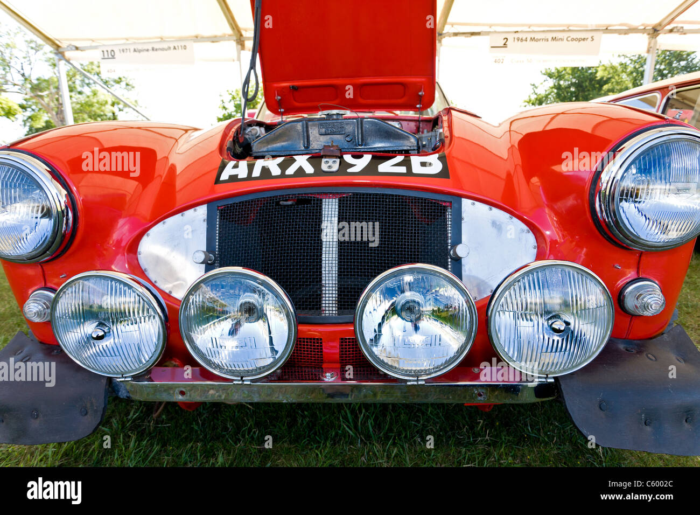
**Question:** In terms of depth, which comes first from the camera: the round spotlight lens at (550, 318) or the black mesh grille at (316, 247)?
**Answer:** the round spotlight lens

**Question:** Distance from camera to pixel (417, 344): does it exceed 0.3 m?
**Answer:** yes

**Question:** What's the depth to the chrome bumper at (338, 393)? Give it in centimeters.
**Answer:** 77.3 cm

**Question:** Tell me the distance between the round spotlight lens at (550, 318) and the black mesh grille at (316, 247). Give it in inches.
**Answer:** 16.5 in

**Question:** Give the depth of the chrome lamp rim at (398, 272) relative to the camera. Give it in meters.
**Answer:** 0.716 m

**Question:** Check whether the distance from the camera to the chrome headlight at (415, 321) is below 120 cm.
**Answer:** yes

